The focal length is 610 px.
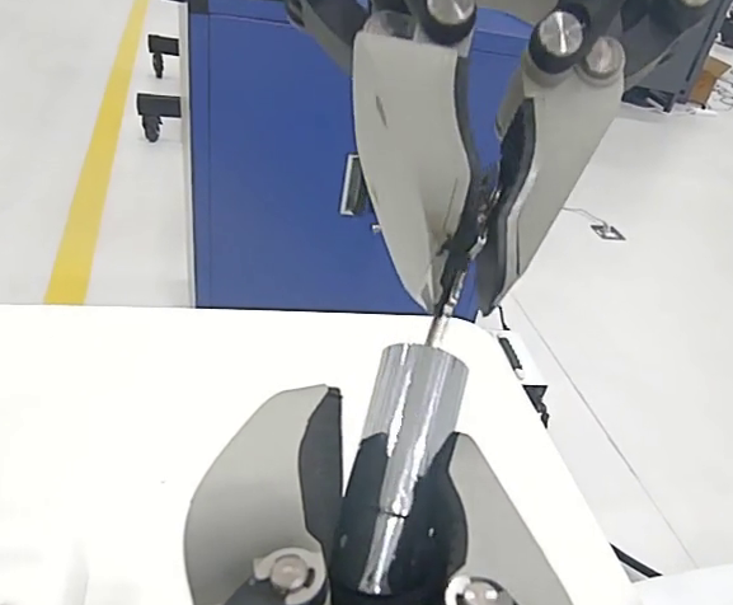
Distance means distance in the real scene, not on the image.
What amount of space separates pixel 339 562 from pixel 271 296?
47.30 inches

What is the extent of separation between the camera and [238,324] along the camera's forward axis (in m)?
0.631

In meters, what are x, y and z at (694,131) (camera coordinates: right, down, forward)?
(2.299, -1.192, 4.506)

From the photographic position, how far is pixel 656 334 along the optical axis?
83.73 inches

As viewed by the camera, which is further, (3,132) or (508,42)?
(3,132)

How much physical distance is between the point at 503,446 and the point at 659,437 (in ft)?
4.417

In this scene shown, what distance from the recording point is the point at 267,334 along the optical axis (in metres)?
0.623

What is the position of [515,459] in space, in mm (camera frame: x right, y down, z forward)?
(131, 135, 517)

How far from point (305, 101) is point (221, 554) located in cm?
108.6

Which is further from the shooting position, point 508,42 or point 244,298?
point 244,298

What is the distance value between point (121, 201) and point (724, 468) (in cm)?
207.5

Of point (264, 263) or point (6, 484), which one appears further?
point (264, 263)

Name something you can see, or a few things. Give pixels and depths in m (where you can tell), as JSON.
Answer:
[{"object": "lock", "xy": [395, 488], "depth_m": 0.104}, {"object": "key", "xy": [442, 310]}]

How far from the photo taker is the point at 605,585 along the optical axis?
41.3 cm

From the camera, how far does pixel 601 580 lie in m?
0.416

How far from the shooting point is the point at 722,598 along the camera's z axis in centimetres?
71.3

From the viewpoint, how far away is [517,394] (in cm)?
59.8

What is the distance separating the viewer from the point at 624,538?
1.309 meters
